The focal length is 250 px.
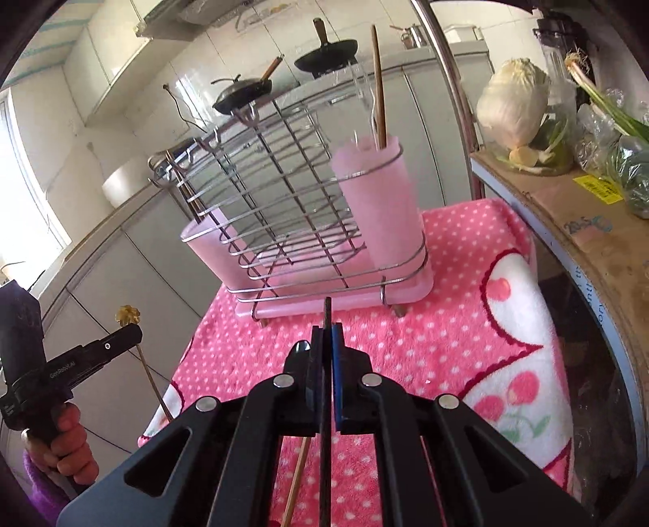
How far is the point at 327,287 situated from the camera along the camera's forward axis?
0.283 meters

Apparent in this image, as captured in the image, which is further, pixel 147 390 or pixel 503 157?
pixel 147 390

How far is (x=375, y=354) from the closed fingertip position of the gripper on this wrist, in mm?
128

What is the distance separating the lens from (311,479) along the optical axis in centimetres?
16.0

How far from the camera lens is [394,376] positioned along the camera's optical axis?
8.24 inches

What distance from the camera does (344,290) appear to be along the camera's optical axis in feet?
0.872

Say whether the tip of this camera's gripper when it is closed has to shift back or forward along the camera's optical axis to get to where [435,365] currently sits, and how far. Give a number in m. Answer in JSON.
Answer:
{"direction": "forward", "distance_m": 0.068}

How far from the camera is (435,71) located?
0.634m

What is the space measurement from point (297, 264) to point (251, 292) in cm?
7.4

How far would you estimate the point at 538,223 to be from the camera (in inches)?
9.36

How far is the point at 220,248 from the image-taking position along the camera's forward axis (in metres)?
0.283

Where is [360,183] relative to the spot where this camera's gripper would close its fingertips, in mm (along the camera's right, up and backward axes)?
(25, 98, -47)

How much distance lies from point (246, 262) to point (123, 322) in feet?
0.566

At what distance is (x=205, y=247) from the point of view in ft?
0.908

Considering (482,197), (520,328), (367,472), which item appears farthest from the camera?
(482,197)

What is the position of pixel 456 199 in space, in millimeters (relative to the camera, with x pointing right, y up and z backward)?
(577, 301, -971)

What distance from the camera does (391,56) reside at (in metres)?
0.621

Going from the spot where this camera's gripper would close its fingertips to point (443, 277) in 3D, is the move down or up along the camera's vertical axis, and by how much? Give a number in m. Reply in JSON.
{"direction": "up", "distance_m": 0.025}

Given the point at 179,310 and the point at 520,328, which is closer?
the point at 520,328

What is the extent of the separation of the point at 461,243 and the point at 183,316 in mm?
1091

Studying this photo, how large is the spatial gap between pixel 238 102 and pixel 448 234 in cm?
114.3

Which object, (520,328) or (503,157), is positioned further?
(503,157)

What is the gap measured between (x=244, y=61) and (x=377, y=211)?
5.065 feet

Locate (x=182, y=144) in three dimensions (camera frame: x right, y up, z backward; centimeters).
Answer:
(-72.6, 62.5, -100.5)

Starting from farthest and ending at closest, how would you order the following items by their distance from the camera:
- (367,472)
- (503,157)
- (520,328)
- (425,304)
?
(503,157)
(425,304)
(520,328)
(367,472)

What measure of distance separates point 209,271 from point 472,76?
1.327m

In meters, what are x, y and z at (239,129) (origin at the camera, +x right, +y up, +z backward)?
(-0.339, 0.545, -0.844)
